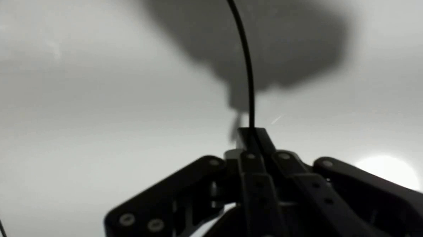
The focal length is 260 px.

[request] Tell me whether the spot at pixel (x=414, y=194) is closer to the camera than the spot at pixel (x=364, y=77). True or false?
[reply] true
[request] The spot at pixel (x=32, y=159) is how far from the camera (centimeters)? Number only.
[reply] 29.9
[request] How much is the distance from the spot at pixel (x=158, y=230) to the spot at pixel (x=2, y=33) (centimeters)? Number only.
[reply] 26.7
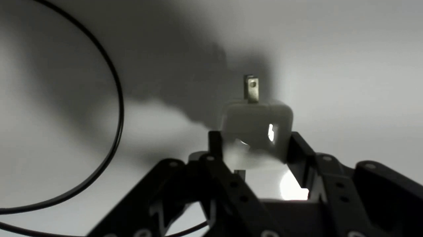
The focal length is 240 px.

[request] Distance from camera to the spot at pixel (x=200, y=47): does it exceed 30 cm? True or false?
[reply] false
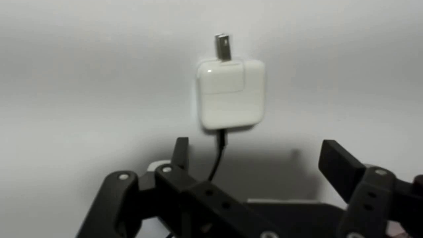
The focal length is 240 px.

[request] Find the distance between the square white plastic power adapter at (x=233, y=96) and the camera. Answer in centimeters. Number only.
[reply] 17.4
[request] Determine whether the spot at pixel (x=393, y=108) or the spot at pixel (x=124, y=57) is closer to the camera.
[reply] spot at pixel (x=124, y=57)
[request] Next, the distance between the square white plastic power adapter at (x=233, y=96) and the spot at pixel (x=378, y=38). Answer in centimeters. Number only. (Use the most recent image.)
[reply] 13.2
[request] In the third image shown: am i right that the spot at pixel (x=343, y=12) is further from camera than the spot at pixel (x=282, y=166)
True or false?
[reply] false
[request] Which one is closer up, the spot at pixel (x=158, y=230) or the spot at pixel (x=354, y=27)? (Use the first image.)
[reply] spot at pixel (x=158, y=230)
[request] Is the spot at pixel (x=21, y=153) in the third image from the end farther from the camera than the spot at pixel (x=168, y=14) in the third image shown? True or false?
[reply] true
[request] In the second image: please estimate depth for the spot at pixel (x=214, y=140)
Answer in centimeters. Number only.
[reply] 14.9
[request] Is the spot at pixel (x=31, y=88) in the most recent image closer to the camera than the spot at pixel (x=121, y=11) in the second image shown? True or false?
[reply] true
